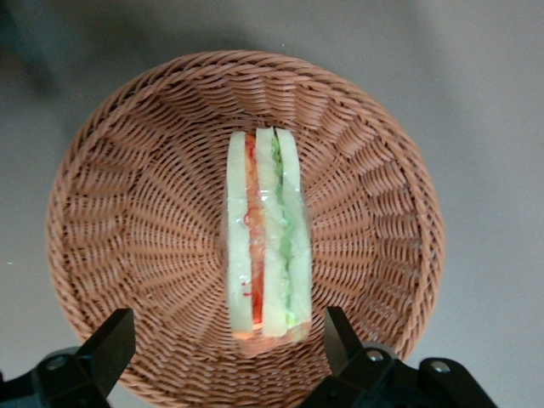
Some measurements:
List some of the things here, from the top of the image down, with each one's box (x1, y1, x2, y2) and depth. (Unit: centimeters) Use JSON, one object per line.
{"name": "brown wicker basket", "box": [48, 51, 445, 407], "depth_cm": 28.1}
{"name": "wrapped sandwich", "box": [226, 128, 312, 357], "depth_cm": 18.7}

